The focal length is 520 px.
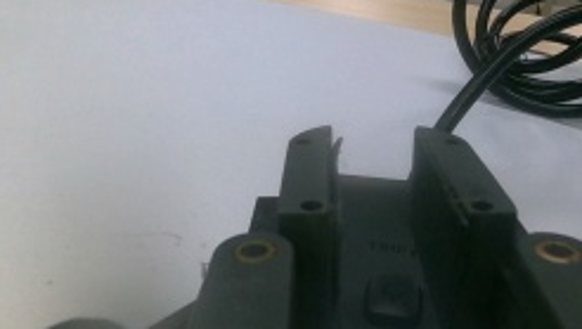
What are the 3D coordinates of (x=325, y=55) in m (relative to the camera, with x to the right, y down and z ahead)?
(0.022, -0.068, 0.318)

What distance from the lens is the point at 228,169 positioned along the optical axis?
0.244m

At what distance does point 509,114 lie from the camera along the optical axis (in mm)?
256

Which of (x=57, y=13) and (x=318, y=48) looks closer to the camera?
(x=318, y=48)

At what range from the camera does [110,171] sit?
25.0 cm

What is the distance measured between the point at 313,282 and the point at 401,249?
0.031m

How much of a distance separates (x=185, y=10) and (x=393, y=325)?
13.02 inches

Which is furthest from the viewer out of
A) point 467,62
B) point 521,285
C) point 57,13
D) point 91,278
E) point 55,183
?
point 57,13

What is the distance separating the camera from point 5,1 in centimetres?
42.9

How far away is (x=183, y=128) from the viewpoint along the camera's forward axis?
0.271 meters

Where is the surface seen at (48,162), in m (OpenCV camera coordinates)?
(-0.118, -0.001, 0.261)

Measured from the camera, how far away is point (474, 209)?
76mm

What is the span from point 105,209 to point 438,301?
173 millimetres

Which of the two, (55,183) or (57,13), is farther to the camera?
(57,13)

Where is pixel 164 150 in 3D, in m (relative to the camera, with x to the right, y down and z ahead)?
(-0.062, -0.007, 0.259)

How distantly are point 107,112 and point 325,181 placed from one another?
230mm

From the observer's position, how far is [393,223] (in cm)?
11.6

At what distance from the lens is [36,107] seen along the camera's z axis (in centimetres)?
30.0

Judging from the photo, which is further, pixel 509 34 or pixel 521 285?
pixel 509 34

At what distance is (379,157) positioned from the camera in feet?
0.785

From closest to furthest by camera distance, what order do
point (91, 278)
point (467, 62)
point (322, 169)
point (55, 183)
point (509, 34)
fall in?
point (322, 169) → point (91, 278) → point (55, 183) → point (467, 62) → point (509, 34)

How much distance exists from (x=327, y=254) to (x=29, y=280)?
0.166 metres

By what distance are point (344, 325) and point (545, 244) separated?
5.2cm
